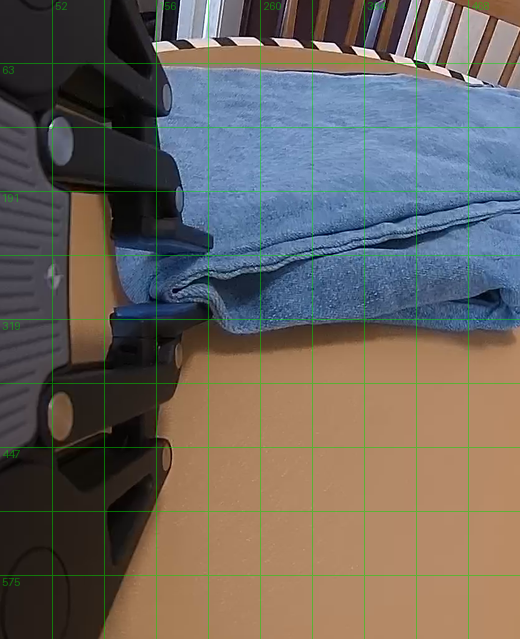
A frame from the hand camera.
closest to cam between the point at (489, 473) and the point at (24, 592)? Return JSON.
{"estimate": "point at (24, 592)"}
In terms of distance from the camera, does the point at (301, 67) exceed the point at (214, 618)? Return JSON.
{"estimate": true}
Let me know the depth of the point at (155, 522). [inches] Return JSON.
{"estimate_in": 5}
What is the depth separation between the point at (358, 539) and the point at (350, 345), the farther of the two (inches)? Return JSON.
{"estimate_in": 2}
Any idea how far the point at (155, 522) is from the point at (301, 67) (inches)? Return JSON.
{"estimate_in": 15}
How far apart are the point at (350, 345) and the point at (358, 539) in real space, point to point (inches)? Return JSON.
{"estimate_in": 3}
